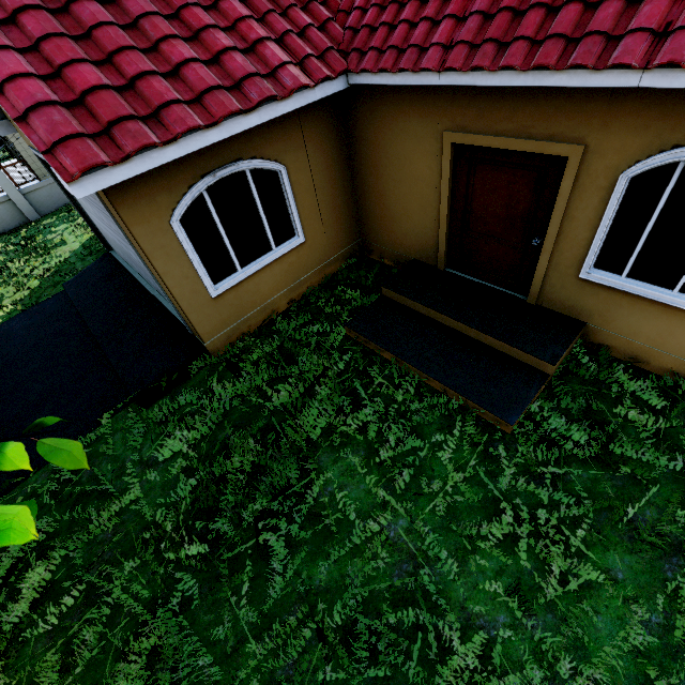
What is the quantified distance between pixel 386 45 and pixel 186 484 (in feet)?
20.8

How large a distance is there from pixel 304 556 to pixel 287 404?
77.7 inches

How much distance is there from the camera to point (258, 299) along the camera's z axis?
6250mm

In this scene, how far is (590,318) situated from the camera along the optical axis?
478 centimetres

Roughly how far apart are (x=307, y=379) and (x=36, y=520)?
4137 mm

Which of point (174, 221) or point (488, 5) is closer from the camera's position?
point (488, 5)

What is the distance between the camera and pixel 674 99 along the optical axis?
9.93 ft

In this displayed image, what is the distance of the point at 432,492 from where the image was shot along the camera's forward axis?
4027mm

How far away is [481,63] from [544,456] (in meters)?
4.41

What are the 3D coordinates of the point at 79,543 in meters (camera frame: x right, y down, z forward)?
(-3.22, 2.46, 4.20)

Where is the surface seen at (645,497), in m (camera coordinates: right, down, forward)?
(3.15, 1.60, 3.55)

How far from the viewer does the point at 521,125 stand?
3992mm

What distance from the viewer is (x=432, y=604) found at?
3400 millimetres

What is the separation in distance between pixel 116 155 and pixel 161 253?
139 cm

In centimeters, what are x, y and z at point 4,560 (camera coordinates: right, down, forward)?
(-413, 266, 419)

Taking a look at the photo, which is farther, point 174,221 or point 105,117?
point 174,221

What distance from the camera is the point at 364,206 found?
6.72 metres

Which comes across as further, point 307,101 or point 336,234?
point 336,234

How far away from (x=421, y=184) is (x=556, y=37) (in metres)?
2.40

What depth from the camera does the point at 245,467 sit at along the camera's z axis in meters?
4.43

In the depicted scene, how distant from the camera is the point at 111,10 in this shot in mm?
4035

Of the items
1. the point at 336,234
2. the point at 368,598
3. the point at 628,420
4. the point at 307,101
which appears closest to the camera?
the point at 368,598

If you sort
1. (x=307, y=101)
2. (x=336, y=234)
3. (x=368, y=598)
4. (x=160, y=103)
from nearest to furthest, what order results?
(x=368, y=598)
(x=160, y=103)
(x=307, y=101)
(x=336, y=234)
